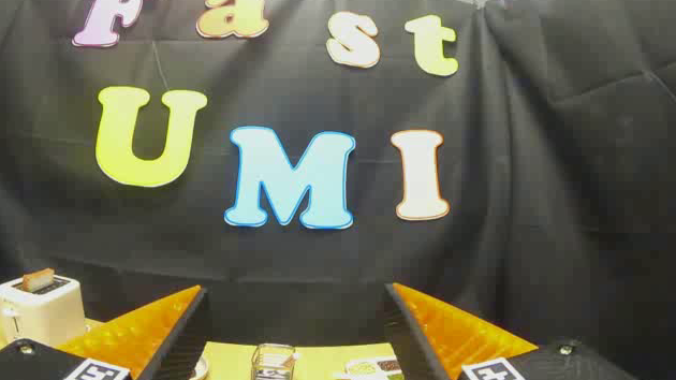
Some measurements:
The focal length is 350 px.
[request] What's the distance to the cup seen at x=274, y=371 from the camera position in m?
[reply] 0.529
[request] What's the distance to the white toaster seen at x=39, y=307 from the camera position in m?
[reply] 0.454
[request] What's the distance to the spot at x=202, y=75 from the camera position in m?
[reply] 0.872
